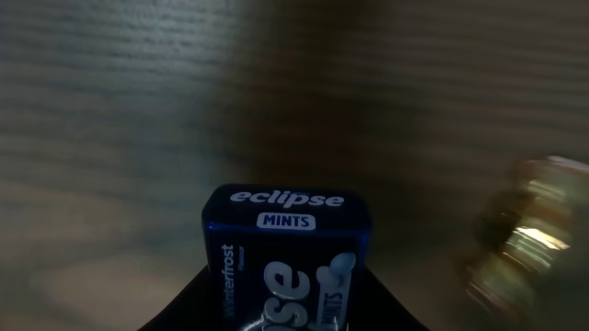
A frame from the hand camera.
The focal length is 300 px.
Q: The spot at (390, 140) and the blue mint tin seen at (287, 248): which is further from the camera?
A: The spot at (390, 140).
Q: The spot at (130, 208) from the blurred gold wrapper seen at (520, 240), distance? Answer in millimetres.
A: 144 millimeters.
Q: What's the distance from my viewpoint to the spot at (130, 208)? Answer in millimetres.
A: 108 millimeters.
